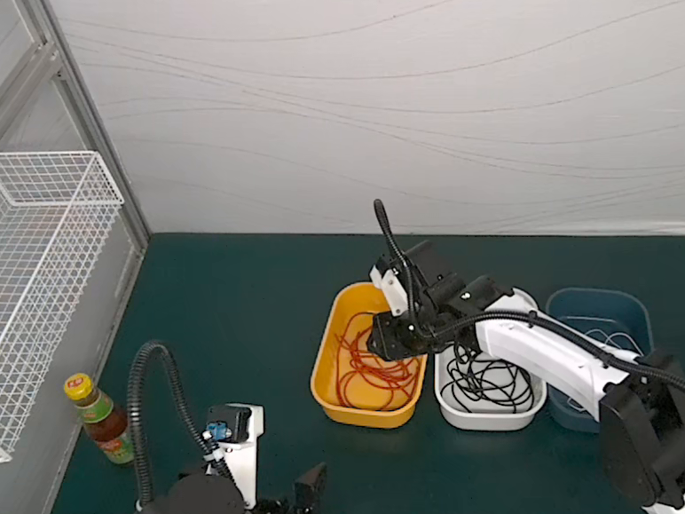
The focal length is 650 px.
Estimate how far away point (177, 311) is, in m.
1.121
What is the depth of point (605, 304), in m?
1.048
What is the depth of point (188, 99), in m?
1.040
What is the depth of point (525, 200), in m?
1.205
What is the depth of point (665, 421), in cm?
62.9
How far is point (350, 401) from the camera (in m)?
1.002
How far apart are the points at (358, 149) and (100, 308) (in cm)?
52.8
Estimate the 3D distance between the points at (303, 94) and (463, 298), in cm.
50.2
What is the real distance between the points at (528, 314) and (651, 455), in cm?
18.2
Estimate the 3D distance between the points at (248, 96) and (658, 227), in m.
0.794
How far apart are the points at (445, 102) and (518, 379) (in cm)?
54.7
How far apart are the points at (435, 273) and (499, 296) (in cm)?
9.4
